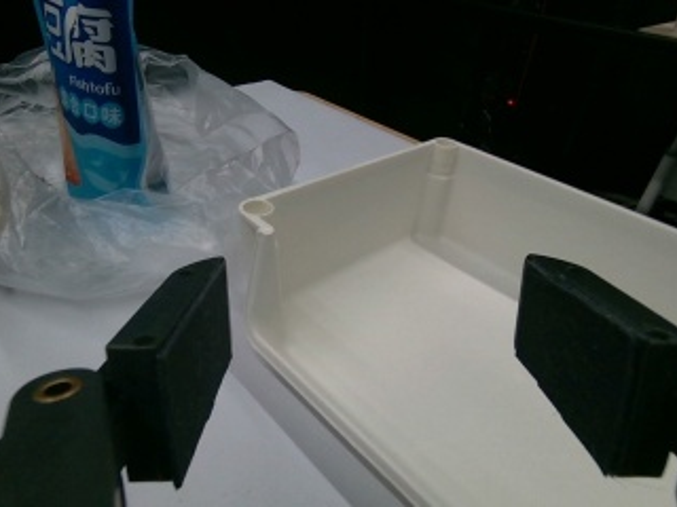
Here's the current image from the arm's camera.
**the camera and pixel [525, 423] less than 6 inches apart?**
Nope

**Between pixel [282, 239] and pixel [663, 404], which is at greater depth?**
Pixel [282, 239]

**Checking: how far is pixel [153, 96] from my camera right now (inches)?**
19.0 inches

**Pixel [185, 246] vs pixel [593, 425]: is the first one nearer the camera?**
Nope

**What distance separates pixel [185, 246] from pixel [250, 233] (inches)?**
2.1 inches

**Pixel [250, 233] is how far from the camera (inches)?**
9.5 inches

